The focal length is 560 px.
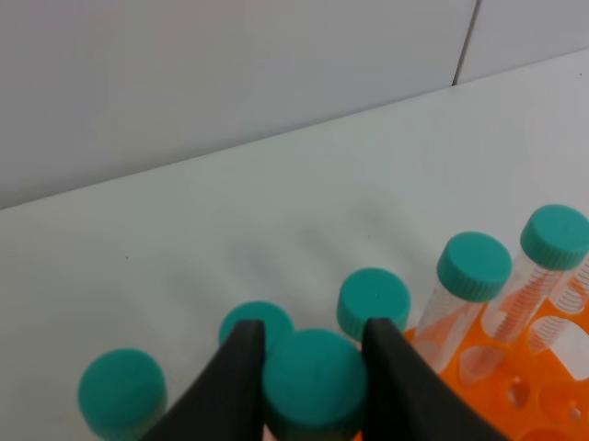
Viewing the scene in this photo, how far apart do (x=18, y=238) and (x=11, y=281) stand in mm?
32

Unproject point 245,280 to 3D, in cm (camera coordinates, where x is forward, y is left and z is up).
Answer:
(31.6, 3.1, -3.2)

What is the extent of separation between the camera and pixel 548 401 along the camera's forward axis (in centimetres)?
23.3

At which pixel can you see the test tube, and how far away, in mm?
[315, 381], 102 mm

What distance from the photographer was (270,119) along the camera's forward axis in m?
0.41

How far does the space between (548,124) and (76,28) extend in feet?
1.13

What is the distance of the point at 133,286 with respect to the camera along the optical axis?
30.8 cm

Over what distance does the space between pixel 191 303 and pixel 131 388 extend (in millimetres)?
167

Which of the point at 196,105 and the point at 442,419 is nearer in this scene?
the point at 442,419

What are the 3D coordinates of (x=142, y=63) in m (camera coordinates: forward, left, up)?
(0.328, 0.092, 0.094)

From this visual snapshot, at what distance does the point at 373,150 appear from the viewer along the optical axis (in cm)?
40.4

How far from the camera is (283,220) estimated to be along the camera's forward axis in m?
0.35

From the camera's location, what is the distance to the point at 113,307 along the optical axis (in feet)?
0.98

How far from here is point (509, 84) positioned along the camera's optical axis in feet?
1.56

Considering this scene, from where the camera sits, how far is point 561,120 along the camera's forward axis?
44.4cm

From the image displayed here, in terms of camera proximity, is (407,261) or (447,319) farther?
(407,261)

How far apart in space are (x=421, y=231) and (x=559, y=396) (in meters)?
0.14

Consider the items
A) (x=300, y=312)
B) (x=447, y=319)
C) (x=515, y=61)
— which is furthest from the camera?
(x=515, y=61)
